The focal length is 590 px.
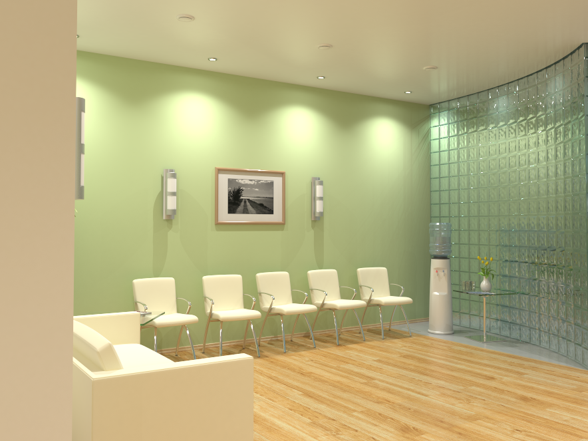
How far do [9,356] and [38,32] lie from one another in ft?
4.11

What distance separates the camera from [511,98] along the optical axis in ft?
25.2

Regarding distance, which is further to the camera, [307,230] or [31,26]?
[307,230]

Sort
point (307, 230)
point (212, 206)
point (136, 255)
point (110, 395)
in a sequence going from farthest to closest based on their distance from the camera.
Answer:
1. point (307, 230)
2. point (212, 206)
3. point (136, 255)
4. point (110, 395)

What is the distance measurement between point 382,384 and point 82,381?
10.5ft

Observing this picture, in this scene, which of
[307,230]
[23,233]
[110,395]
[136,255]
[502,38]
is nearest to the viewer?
[23,233]

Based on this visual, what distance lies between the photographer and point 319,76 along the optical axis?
7.39 m

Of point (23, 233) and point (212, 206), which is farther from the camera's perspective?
point (212, 206)

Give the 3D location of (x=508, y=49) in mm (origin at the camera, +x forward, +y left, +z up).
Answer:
(6243, -2294, 1828)

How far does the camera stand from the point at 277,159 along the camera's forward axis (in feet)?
25.1

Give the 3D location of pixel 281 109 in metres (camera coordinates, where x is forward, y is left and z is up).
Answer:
(7.70, 0.17, 1.46)

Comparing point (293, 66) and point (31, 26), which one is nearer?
point (31, 26)

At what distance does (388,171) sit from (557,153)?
8.38ft

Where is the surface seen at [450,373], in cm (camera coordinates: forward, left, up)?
(587, -156, -152)

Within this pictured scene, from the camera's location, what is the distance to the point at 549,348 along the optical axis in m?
6.93

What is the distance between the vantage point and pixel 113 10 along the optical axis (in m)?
5.16

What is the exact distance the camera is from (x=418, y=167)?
902cm

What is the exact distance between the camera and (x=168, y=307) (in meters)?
6.62

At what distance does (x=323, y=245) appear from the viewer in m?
8.04

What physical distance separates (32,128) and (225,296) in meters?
4.85

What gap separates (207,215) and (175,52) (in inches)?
75.8

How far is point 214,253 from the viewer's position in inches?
282

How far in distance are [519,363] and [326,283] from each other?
2.59 m
